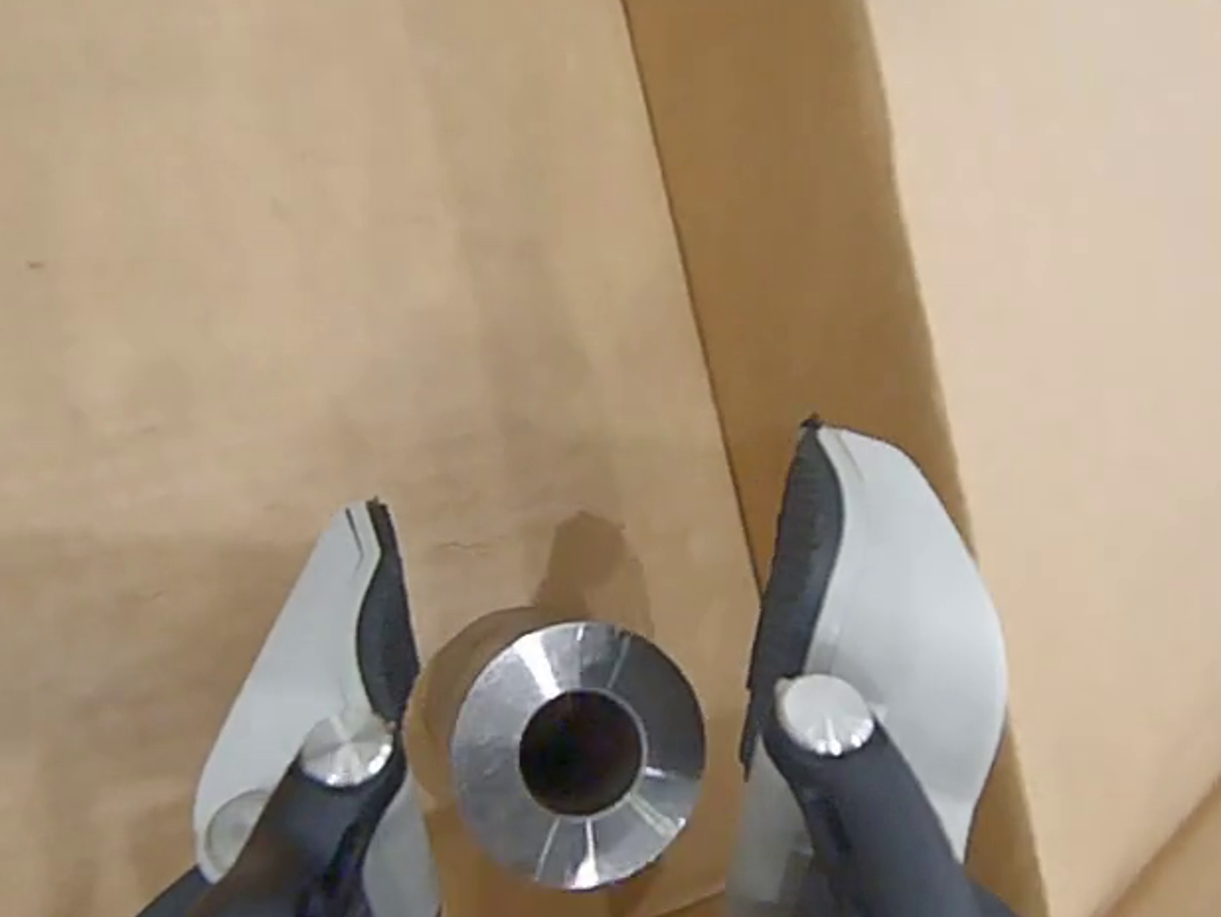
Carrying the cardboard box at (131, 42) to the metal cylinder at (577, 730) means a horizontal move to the right in the frame.
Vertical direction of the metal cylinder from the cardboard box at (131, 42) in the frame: down
